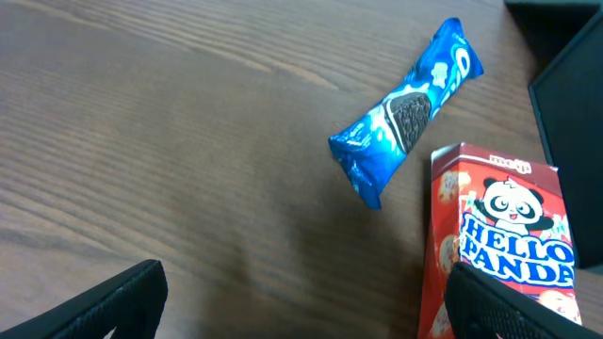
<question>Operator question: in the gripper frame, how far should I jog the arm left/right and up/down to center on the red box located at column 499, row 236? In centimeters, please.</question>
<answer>10.1 centimeters to the right / 2.7 centimeters down</answer>
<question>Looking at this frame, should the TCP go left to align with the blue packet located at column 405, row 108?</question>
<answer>no</answer>
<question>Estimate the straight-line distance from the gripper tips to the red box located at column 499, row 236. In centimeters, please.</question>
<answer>11.7 centimeters</answer>
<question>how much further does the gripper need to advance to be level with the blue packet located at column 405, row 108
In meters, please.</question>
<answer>0.127 meters</answer>
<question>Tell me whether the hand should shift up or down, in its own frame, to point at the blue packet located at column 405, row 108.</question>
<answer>up</answer>
